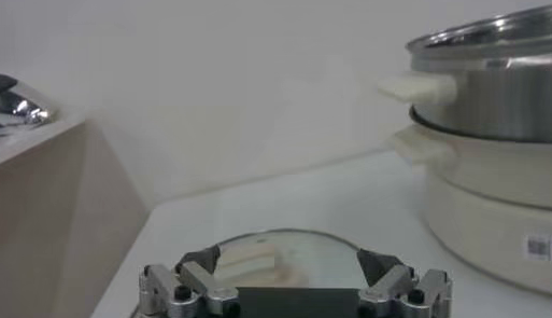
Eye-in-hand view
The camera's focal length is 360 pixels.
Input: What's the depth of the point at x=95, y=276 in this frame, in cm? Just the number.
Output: 77.1
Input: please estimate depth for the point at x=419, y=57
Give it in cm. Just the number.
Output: 32.9
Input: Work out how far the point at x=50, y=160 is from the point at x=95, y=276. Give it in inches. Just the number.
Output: 10.8
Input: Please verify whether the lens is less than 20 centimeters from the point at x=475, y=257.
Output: no
